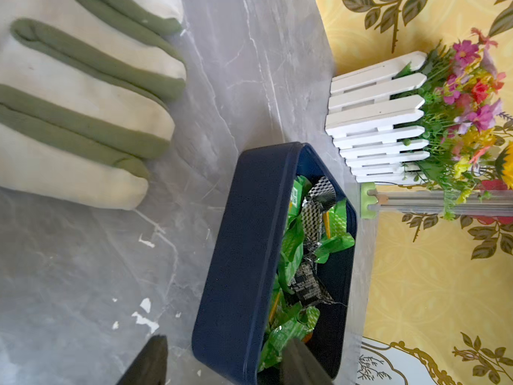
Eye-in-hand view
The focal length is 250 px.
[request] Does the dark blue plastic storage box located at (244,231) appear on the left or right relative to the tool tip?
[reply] right
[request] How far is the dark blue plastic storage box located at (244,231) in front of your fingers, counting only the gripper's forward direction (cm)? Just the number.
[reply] 11.2
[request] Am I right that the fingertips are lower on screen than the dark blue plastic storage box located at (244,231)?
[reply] yes
